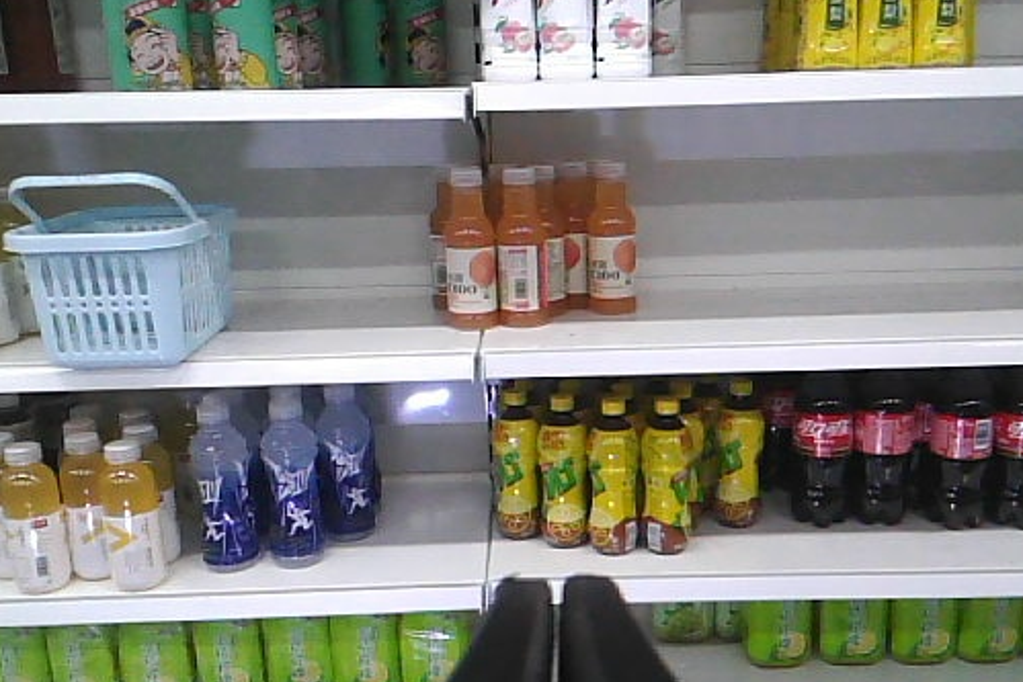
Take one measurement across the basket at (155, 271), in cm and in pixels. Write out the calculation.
Actual size ≈ 24.6 cm
Edge pixels: (23, 271), (230, 271)
Size in the image = 230 − 23 = 207 px
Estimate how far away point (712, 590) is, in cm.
124.8
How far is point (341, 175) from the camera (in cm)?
144.3
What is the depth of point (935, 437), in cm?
134.8
